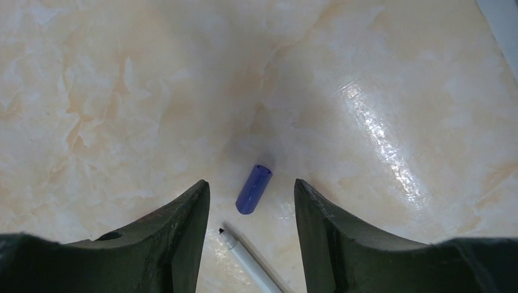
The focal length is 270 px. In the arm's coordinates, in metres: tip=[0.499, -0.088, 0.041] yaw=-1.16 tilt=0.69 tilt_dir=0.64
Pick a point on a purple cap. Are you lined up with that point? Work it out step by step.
Purple cap: at (258, 180)
Going straight down, the gripper lands at: (255, 179)
Offset right in the image ≈ 0.002 m
Offset up in the image ≈ -0.001 m
Image right, in the arm's axes = (cos(yaw), sin(yaw)) = (cos(-1.16), sin(-1.16)) = (0.399, -0.917)
Image up, in the arm's axes = (-sin(yaw), cos(yaw)) = (0.917, 0.399)
Move = offset right × image right + offset up × image up = 0.002 × (0.399, -0.917) + (-0.001) × (0.917, 0.399) = (0.000, -0.002) m
Target = tip + move = (0.499, -0.088) + (0.000, -0.002) = (0.499, -0.090) m
Distance to move = √(0.000² + (-0.002)²) = 0.002 m
Lined up (within 0.02 m)? 0.002 < 0.02, so yes
